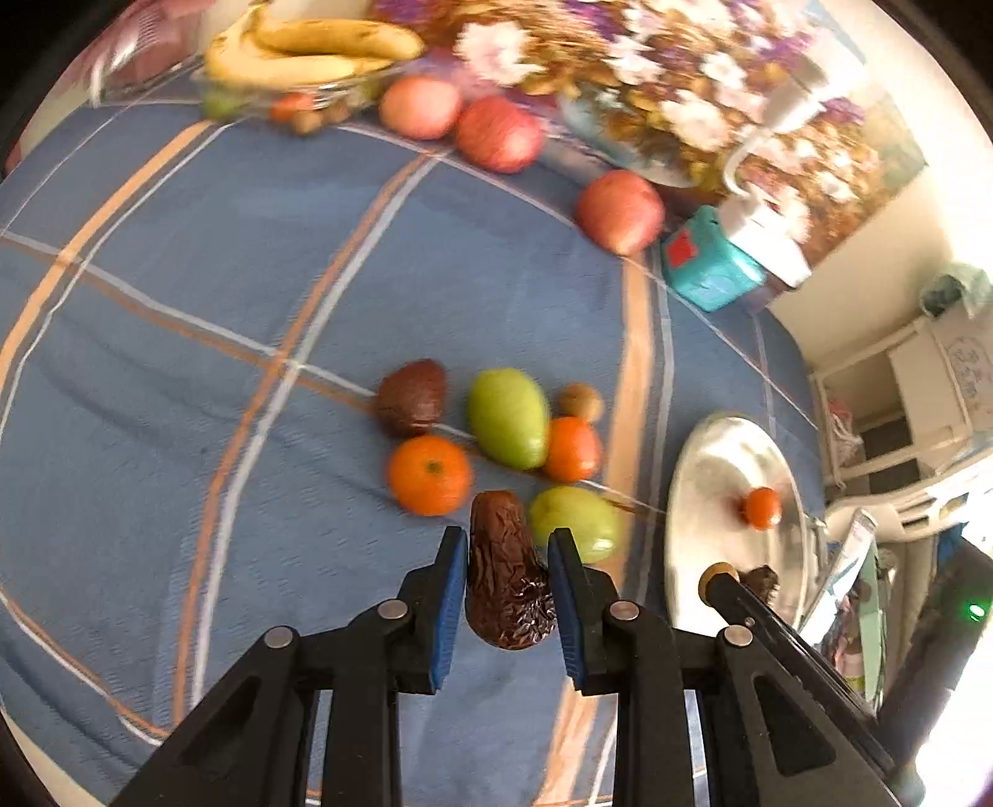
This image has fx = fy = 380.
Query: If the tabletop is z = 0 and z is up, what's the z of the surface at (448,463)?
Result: 2.4 cm
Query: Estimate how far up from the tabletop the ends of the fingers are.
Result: 5.8 cm
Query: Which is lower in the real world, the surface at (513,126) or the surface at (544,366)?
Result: the surface at (544,366)
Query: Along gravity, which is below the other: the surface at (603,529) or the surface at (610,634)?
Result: the surface at (603,529)
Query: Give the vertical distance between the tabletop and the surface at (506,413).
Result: 2.7 cm
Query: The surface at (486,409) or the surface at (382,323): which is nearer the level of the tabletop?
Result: the surface at (382,323)
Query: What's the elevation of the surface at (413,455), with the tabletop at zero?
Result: 2.1 cm
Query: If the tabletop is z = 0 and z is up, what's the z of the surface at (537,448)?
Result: 2.3 cm
